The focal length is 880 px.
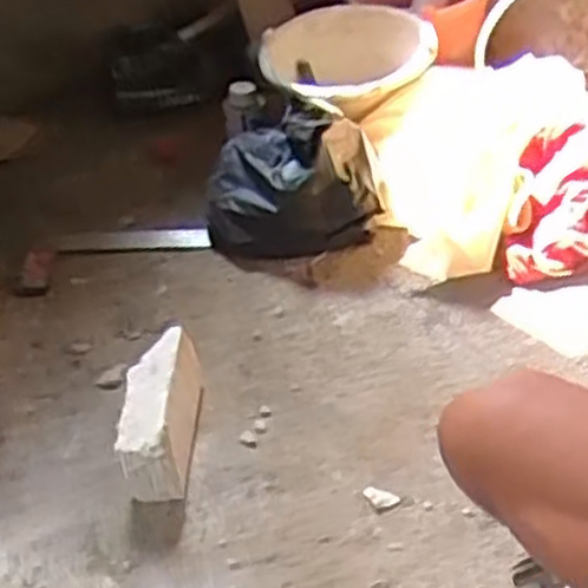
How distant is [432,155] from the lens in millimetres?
1263

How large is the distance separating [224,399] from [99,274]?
0.340 metres

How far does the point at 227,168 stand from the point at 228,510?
537 millimetres

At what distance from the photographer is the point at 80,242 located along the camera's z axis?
129.8 cm

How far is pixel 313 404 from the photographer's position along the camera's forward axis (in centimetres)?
101.1

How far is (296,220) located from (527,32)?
0.577m

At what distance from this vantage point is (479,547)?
2.717 feet

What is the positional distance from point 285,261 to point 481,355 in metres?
0.326

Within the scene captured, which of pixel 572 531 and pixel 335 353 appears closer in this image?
pixel 572 531

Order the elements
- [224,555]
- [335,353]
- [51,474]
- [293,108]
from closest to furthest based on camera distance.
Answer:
[224,555] → [51,474] → [335,353] → [293,108]

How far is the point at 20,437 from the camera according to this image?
100.6 cm

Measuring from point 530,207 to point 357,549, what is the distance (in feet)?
1.690

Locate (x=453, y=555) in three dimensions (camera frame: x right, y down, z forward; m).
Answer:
(0.153, 0.250, 0.826)

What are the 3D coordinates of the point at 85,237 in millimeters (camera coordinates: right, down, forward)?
(-304, -81, 1307)

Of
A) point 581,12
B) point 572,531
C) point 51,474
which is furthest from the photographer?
point 581,12

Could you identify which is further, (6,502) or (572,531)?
(6,502)

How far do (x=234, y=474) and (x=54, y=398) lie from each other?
26.4 centimetres

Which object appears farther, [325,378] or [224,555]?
[325,378]

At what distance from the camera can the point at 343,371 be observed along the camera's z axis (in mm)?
1046

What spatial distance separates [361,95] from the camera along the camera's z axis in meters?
1.259

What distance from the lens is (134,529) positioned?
35.15 inches

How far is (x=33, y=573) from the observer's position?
0.865 meters

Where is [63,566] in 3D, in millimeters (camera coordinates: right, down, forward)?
(-228, 269, 865)
